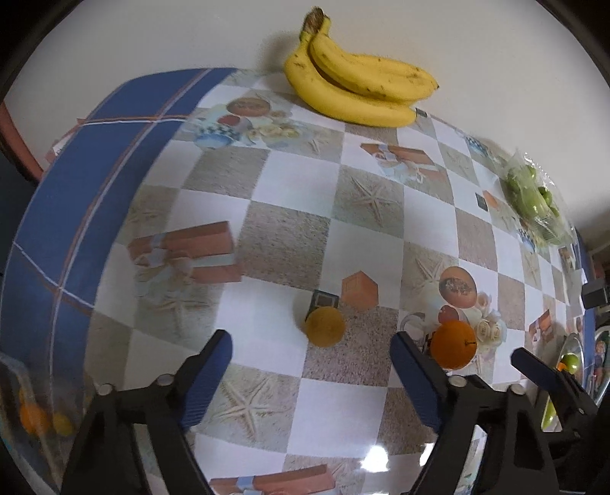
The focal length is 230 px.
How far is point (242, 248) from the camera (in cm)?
16.9
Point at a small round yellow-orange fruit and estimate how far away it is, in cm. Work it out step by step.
Pixel: (325, 325)
Opposite edges: (307, 337), (342, 316)
Apparent span = √((342 − 307)² + (337 − 316)²) = 41 px
Physical span ≈ 2.6 cm
Distance = focal length × physical span / apparent span = 230 × 2.6 / 41 = 14.6 cm
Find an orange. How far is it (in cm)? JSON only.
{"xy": [454, 341], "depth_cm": 14.2}
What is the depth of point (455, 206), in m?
0.217
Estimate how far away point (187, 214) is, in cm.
17.0
